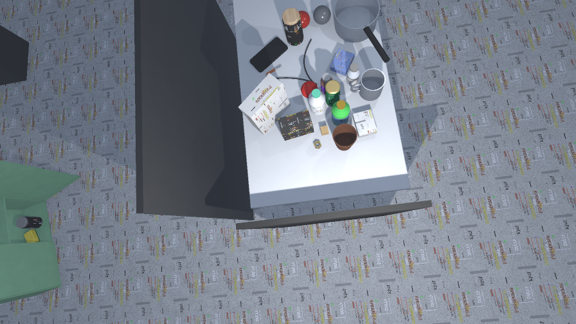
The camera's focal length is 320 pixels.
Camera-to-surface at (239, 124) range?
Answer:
about 195.5 centimeters
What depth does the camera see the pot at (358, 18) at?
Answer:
about 129.1 centimeters
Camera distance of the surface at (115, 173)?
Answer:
about 217.9 centimeters
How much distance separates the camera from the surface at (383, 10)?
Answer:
about 213.9 centimeters
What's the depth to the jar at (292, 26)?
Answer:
about 118.1 centimeters
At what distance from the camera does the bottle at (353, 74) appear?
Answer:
about 115.3 centimeters
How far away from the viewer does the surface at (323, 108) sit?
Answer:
about 120.1 centimeters
